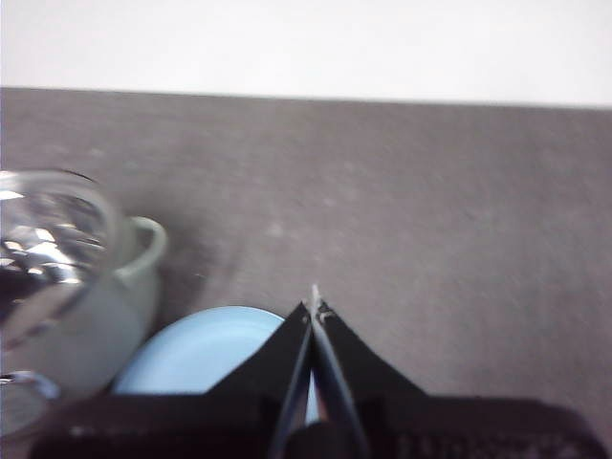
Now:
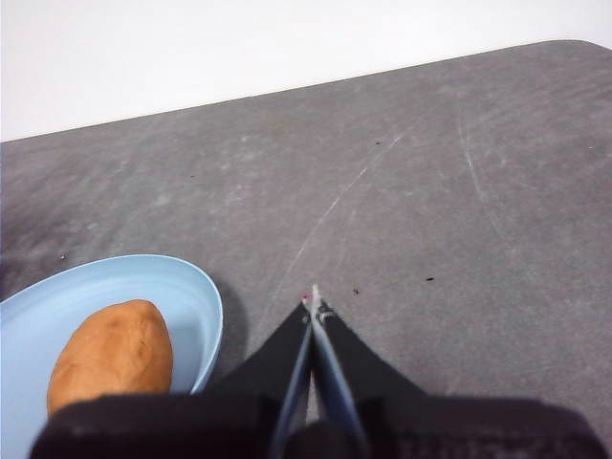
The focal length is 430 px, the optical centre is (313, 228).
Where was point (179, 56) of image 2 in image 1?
[301, 51]
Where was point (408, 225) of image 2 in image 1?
[478, 334]
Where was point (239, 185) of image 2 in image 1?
[341, 233]
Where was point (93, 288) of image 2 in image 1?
[229, 325]
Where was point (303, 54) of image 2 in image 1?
[420, 71]
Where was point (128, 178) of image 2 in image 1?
[246, 188]
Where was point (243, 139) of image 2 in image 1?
[348, 166]
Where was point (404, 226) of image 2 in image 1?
[474, 334]
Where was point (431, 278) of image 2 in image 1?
hidden
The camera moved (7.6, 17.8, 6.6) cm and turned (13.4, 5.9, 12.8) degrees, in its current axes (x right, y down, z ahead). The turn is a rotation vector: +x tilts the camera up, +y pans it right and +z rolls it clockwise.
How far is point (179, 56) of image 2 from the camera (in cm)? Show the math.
Same point in image 1: (301, 51)
Lens distortion: small
Without the rotation = (301, 51) rotated by (-13.4, -5.9, -12.8) degrees = (232, 169)
Shift in y = 169 - 56 = 113 px
Pixels from centre = 169 - 228 = -59 px
Depth = (focal length × move down - pixels from centre × move ahead) / shift = (430 × 17.8 - (-59) × 6.6) / 113 = (7654 - (-389.4)) / 113 = 8043.4 / 113 = 71.2 cm
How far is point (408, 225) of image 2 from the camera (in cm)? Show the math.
Same point in image 1: (478, 334)
Lens distortion: small
Without the rotation = (478, 334) rotated by (-13.4, -5.9, -12.8) degrees = (471, 404)
Shift in y = 404 - 225 = 179 px
Pixels from centre = 404 - 228 = 176 px
Depth = (focal length × move down - pixels from centre × move ahead) / shift = (430 × 17.8 - 176 × 6.6) / 179 = (7654 - 1161.6) / 179 = 6492.4 / 179 = 36.3 cm
